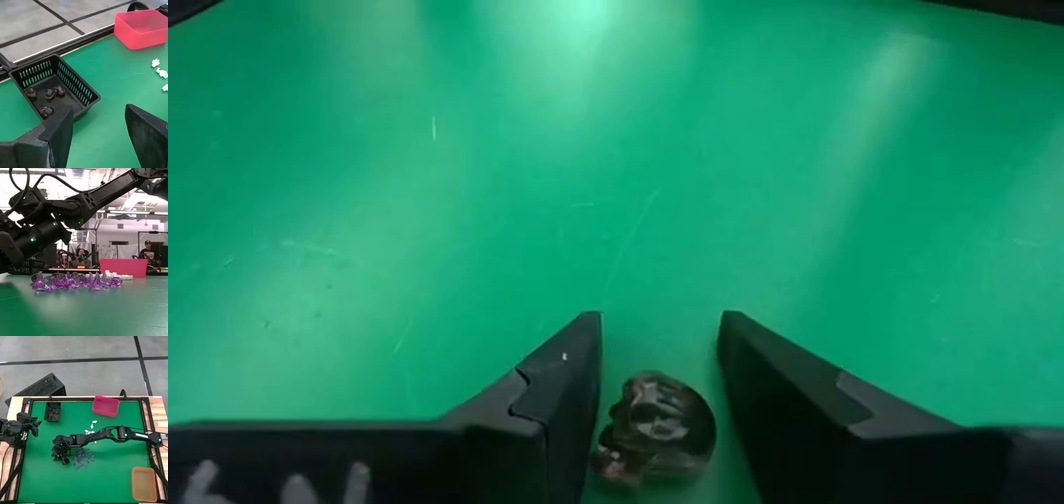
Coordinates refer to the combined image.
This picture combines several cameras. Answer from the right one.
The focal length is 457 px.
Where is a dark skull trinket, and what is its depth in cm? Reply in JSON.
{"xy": [656, 429], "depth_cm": 8.6}
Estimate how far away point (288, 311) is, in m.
0.114
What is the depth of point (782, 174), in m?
0.139
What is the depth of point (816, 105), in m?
0.158
